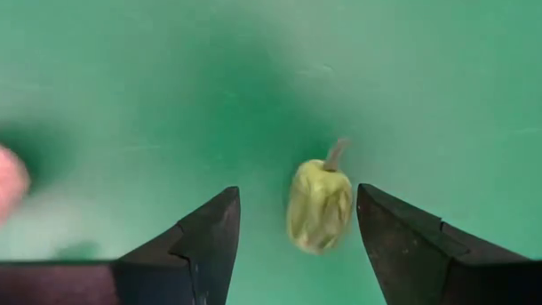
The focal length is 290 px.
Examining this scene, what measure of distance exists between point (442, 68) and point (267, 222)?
10.1 centimetres

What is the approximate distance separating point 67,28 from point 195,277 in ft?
0.338

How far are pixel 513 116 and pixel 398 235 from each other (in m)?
0.099

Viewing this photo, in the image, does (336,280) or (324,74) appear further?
(336,280)

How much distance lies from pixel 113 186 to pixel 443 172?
0.492 ft

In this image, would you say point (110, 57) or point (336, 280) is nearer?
point (110, 57)

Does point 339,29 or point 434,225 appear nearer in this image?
point 434,225

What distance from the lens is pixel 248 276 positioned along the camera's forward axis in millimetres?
143

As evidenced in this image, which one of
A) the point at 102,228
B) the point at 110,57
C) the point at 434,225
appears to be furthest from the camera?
the point at 102,228

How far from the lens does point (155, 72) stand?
111 mm

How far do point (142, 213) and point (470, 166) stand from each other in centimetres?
15.3

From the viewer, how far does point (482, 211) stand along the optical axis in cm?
14.2

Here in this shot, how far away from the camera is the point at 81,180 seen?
0.397ft

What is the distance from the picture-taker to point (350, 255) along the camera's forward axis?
14.4 centimetres

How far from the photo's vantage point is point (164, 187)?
125 mm

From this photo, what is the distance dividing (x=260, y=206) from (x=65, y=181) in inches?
3.36

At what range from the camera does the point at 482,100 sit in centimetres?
12.5

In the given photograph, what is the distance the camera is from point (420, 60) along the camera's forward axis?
0.118 meters

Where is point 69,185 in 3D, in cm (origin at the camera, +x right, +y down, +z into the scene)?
(-8.7, 1.4, 12.1)

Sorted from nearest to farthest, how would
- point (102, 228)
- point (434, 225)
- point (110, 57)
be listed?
point (434, 225) → point (110, 57) → point (102, 228)

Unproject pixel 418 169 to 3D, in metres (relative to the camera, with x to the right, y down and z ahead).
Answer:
(0.068, 0.008, 0.133)

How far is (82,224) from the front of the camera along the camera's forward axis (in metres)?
0.127

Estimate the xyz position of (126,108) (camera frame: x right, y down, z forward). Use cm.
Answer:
(-5.8, -1.8, 11.4)
